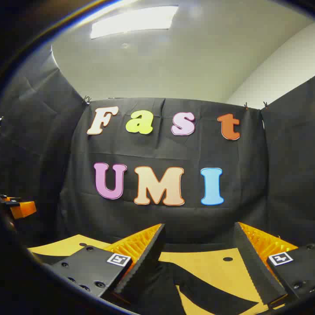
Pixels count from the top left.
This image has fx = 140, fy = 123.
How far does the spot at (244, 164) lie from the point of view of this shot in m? ~0.95 m
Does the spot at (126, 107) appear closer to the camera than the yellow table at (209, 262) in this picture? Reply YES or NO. NO
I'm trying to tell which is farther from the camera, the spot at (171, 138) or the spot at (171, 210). The spot at (171, 138)
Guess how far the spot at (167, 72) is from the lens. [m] ~2.12 m
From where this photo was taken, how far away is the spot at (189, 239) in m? ~0.85 m
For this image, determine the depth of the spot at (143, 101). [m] ~1.30 m
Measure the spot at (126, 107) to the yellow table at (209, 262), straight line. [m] ~1.49 m
